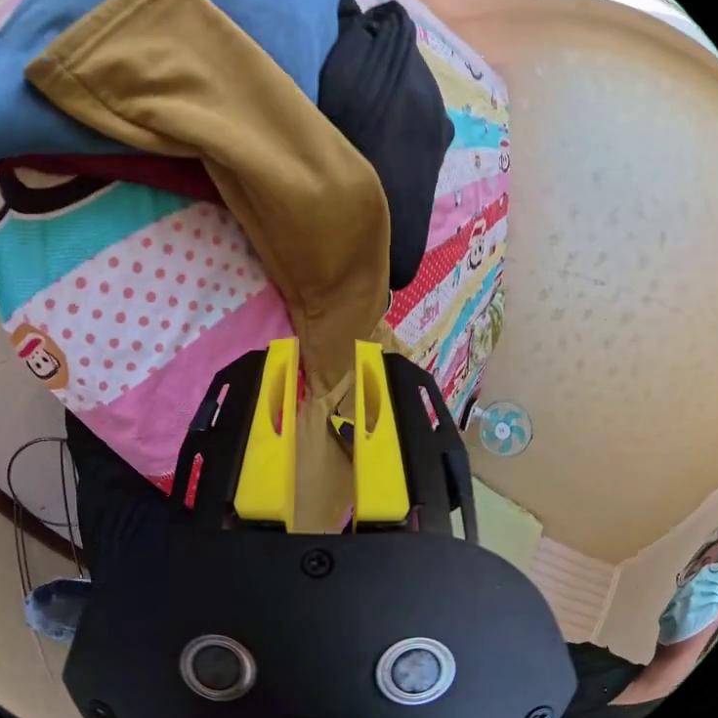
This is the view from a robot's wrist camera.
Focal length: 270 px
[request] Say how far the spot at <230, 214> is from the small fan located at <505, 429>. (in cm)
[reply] Approximately 192.5 centimetres.
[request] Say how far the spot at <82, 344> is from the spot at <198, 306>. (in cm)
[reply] Approximately 11.6 centimetres.
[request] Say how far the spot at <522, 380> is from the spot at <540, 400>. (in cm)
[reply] Approximately 20.8 centimetres.
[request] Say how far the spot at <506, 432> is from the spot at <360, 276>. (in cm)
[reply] Approximately 179.9 centimetres.
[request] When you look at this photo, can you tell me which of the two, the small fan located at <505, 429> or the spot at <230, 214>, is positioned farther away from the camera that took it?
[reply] The small fan located at <505, 429>.
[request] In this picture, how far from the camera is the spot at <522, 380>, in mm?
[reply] Approximately 1750 millimetres.
